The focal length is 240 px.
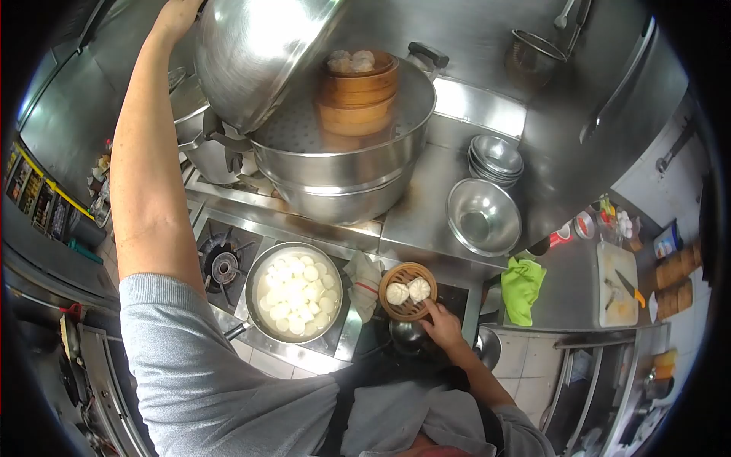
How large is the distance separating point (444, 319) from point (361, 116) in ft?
1.66

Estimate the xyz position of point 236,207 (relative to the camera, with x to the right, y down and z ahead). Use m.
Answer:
(-0.480, -0.077, 0.817)

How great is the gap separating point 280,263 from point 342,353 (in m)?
0.33

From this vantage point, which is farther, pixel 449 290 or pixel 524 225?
pixel 449 290

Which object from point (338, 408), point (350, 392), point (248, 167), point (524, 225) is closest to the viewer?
point (338, 408)

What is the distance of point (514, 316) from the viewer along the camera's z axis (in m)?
0.50

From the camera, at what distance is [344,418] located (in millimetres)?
183

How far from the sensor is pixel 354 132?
0.40m

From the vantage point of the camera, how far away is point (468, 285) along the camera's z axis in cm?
69.3

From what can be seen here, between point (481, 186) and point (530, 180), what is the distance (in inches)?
6.71

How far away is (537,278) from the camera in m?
0.52

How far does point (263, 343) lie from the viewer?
627 millimetres

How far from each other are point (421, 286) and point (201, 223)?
2.874 feet

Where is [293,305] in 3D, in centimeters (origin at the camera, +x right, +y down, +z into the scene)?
(-19.5, 22.7, 63.4)

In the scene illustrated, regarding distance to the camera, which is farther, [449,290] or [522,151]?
[449,290]

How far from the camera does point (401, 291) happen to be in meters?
0.62

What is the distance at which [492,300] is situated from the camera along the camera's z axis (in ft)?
3.00

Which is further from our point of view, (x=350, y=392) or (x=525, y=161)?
(x=525, y=161)

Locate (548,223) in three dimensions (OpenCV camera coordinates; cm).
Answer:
(54.1, -1.1, 51.6)

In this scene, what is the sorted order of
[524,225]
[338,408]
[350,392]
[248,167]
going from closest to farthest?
[338,408] < [350,392] < [524,225] < [248,167]

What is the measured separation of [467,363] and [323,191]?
1.676 ft

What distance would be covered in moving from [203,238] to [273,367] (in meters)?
0.87

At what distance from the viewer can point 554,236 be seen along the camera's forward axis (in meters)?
0.52
